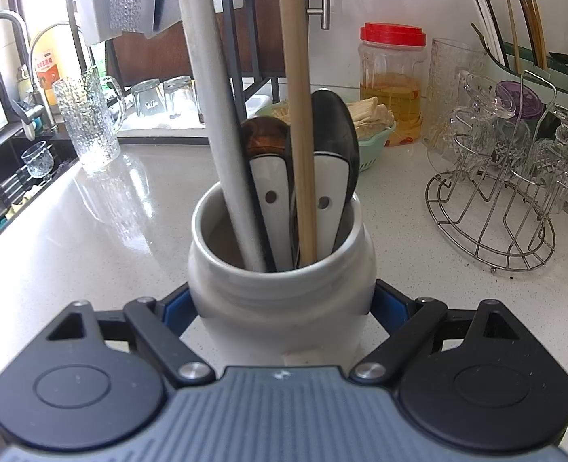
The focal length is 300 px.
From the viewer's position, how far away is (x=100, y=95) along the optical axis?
14.40 inches

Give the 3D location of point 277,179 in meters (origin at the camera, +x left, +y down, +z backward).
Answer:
(0.002, -0.019, -0.108)

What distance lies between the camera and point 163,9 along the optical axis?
11.87 inches

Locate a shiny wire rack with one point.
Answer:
(493, 221)

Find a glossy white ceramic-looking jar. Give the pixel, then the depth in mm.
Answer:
[280,286], 88 mm

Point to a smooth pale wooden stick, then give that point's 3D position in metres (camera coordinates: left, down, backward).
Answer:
(299, 123), at (-0.005, -0.032, -0.085)

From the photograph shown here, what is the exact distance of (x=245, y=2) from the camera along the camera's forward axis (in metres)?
0.31

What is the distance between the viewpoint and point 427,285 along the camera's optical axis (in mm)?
226

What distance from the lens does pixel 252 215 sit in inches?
4.24

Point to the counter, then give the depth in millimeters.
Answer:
[116,221], 313 millimeters

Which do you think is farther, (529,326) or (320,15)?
(320,15)

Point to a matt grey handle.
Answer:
[218, 104]

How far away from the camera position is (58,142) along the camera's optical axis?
555 millimetres

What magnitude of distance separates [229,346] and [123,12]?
18.17 inches

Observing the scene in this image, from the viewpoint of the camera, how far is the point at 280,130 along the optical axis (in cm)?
10.7

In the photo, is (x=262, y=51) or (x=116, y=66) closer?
(x=262, y=51)

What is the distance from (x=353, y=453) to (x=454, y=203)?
12.57 inches

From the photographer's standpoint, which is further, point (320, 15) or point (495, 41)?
point (320, 15)

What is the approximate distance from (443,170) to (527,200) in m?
0.12

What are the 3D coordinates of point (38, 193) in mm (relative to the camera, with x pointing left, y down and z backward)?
(417, -56, -378)

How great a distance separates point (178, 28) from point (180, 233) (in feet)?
1.12

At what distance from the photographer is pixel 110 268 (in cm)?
26.0
